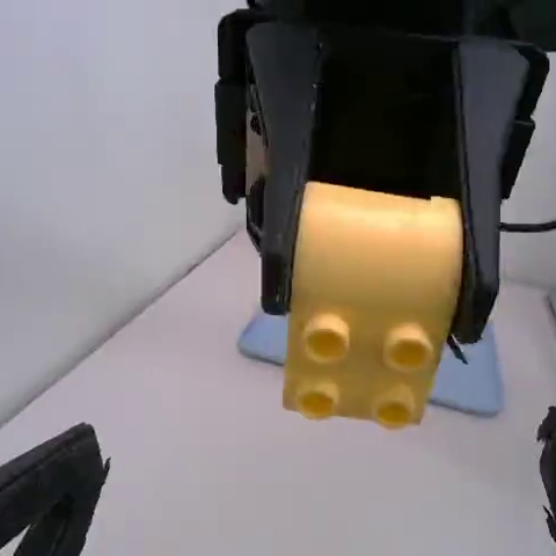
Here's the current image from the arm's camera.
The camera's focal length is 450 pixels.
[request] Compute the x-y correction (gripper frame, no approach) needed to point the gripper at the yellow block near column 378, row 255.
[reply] 0.010 m to the right; 0.040 m up
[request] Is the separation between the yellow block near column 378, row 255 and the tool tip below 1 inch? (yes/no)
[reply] No
